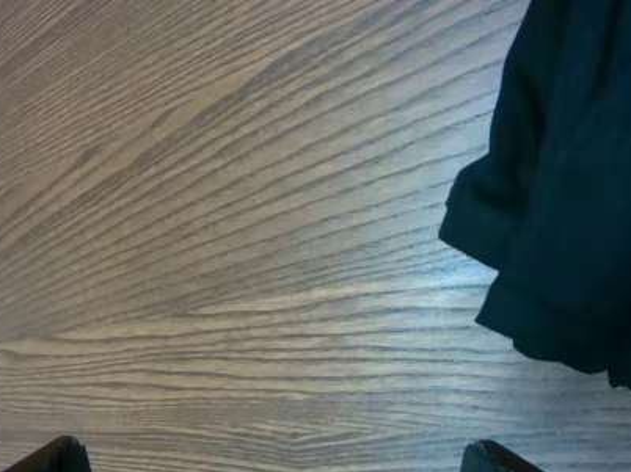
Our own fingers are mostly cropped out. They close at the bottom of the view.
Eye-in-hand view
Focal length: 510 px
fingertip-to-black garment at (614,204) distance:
0.14 meters
